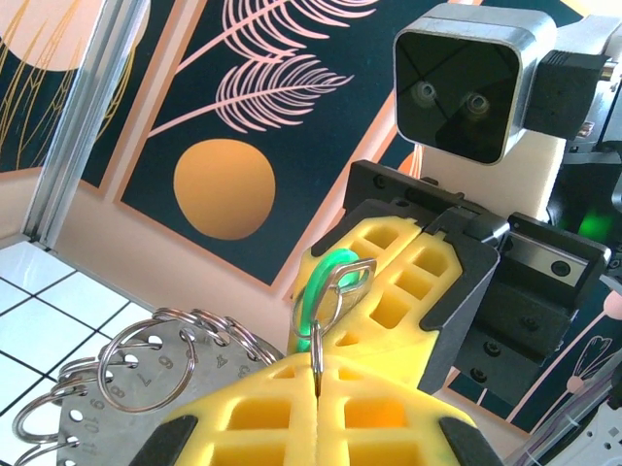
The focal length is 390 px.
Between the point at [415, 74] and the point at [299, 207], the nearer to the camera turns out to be the point at [415, 74].
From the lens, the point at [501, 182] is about 147 millimeters away.
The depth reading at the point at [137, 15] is 574 millimeters.
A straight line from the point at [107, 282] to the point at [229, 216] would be 264 millimeters long.
